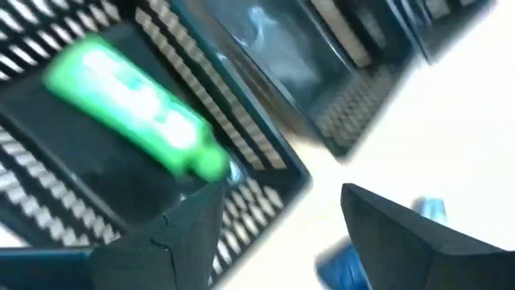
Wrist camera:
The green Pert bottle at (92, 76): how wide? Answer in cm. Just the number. 3.3
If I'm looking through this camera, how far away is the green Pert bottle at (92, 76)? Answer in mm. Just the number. 126
